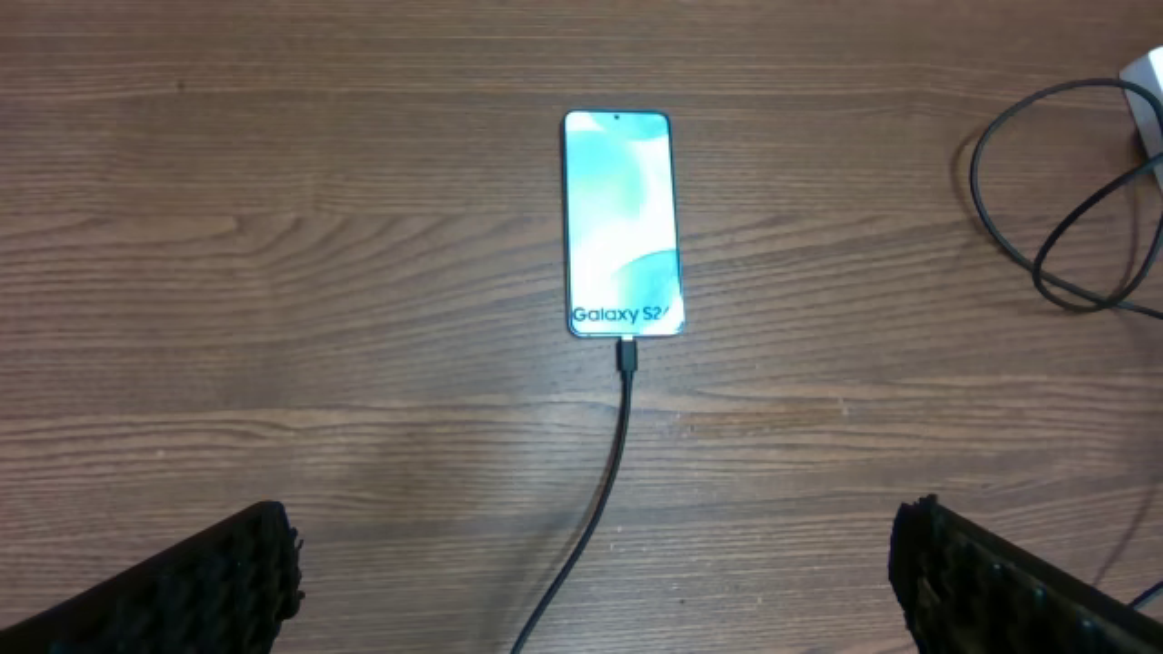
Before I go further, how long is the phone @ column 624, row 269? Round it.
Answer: 16 centimetres
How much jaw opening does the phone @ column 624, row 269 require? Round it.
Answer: 7 centimetres
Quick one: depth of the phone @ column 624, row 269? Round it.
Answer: 39 centimetres
